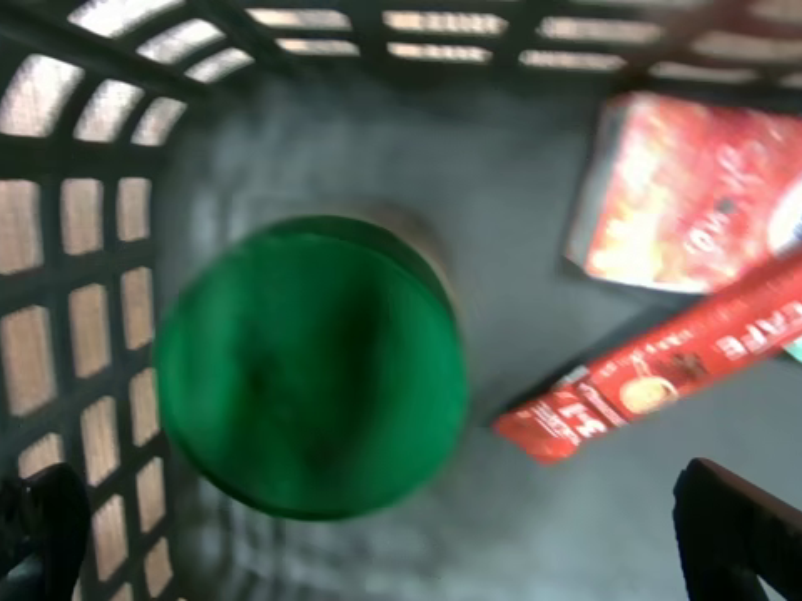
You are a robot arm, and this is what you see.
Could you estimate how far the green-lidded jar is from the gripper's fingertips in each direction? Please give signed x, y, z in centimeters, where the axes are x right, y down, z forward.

(-1.7, -2.3, 2.0)

